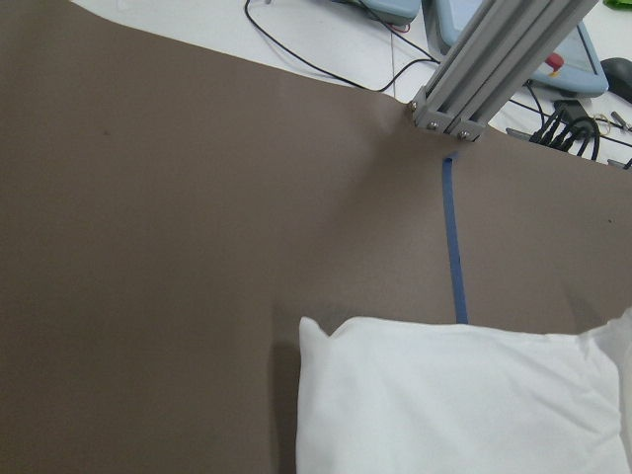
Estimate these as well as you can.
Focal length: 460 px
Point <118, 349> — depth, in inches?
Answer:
10.3in
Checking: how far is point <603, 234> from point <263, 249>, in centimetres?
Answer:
33.9cm
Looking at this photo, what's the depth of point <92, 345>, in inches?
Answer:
10.2in
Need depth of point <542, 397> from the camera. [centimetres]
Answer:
33.2cm
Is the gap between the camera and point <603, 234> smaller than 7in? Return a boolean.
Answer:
false
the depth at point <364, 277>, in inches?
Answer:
13.3in
